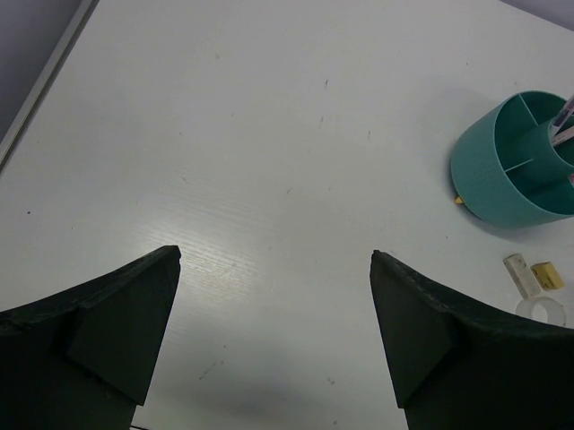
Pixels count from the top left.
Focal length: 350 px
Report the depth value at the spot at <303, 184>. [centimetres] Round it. 41 centimetres
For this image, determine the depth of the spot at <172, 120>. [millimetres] 403 millimetres
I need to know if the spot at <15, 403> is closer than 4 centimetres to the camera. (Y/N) N
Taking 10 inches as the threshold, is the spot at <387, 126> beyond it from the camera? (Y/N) Y
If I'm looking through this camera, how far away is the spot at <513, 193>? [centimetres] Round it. 36 centimetres
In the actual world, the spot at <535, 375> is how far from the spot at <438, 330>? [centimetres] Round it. 3 centimetres
